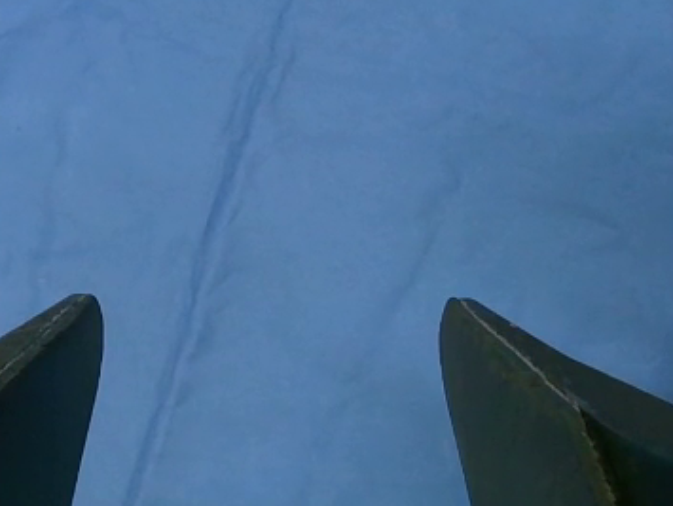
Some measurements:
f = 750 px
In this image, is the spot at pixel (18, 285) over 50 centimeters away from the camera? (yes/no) no
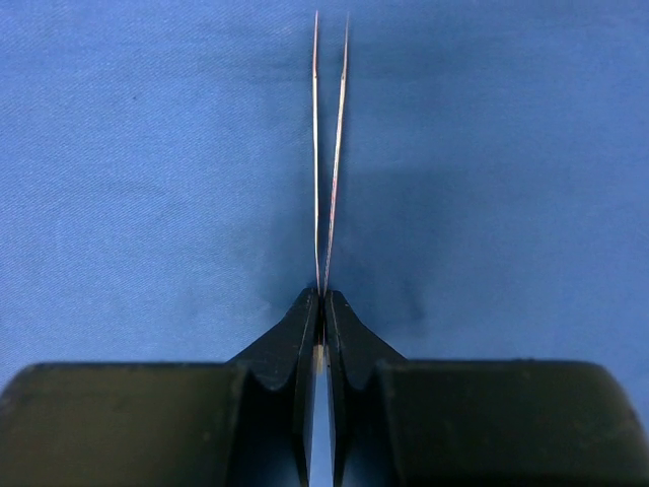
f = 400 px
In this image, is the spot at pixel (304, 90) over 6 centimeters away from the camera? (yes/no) yes
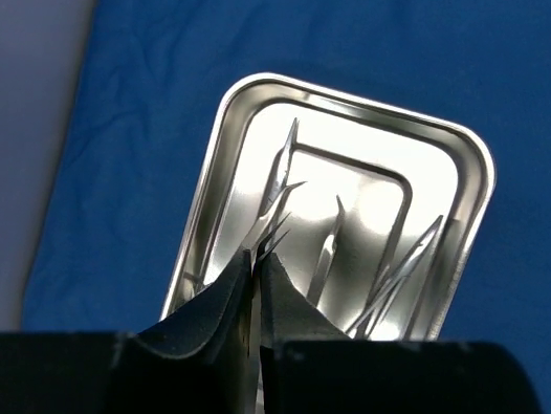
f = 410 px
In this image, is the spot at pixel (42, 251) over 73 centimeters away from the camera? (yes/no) no
